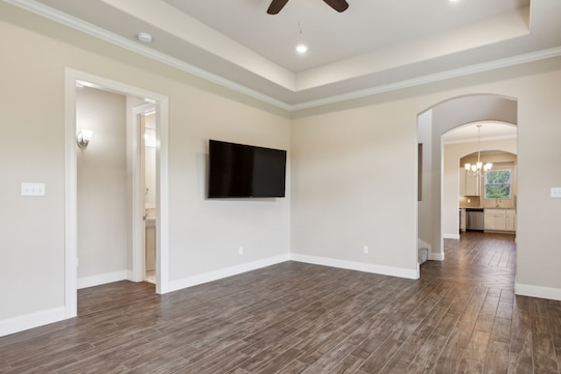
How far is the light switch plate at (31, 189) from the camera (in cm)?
283.5
